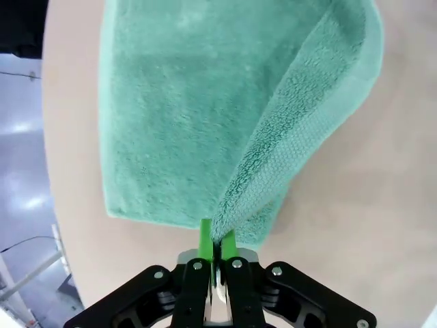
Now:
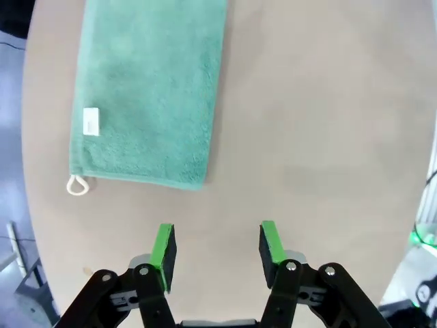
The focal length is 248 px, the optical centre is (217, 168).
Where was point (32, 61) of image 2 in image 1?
[49, 95]
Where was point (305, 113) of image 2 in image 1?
[347, 158]
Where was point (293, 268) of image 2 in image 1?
on the gripper
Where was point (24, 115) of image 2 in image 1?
[48, 150]
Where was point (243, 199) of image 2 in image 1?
[273, 249]
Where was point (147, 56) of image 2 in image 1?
[163, 94]
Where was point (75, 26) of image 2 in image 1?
[86, 60]
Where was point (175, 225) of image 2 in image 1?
hidden
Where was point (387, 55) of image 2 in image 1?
out of view
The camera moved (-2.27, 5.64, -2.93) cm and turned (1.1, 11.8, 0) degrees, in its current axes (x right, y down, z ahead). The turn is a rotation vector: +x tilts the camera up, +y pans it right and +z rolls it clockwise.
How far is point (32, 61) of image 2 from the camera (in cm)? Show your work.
In image 1: (49, 95)
Lens distortion: too large to triangulate
Depth by eye ≈ 25.5 cm
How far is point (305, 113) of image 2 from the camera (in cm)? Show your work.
In image 1: (347, 158)
Lens distortion: too large to triangulate
Depth by eye ≈ 26.2 cm
